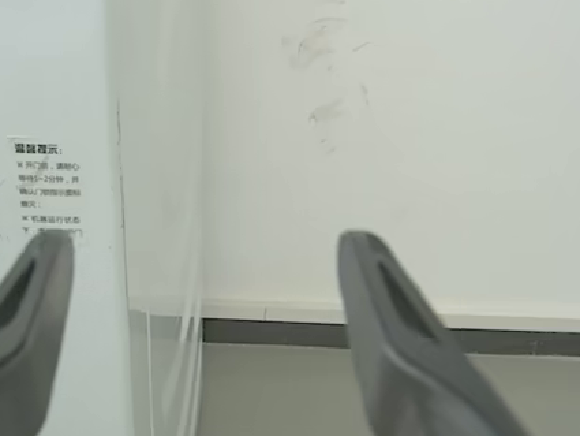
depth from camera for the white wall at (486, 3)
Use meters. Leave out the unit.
0.889
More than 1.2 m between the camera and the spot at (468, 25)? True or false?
false
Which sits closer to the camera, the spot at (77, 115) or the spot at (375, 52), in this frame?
spot at (77, 115)
